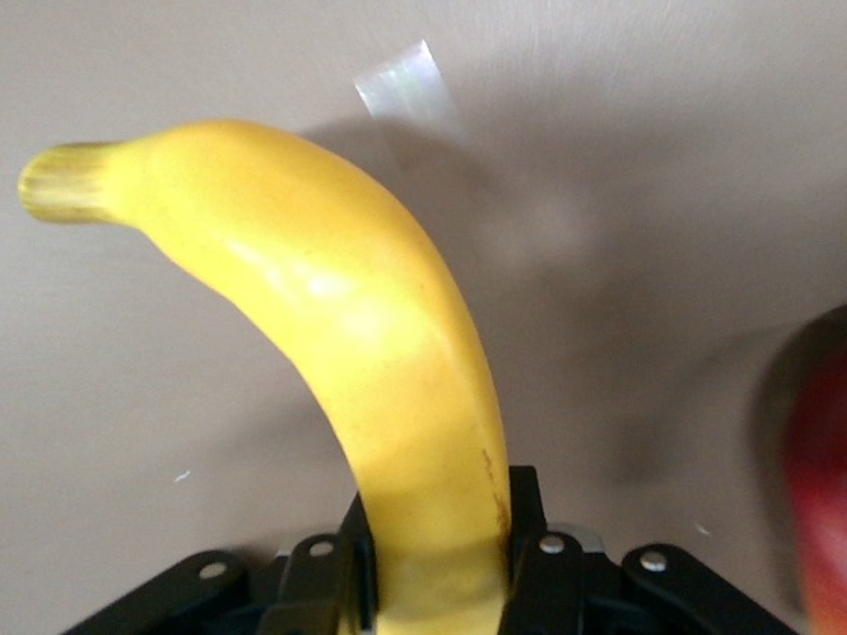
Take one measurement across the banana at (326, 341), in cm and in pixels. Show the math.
Physical size ≈ 11.1 cm
Edges: (154, 135), (504, 554)
Apparent size = √((504 - 154)² + (554 - 135)²) = 546 px
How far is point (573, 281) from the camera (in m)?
0.182
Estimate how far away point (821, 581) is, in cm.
16.3
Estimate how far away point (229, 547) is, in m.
0.230
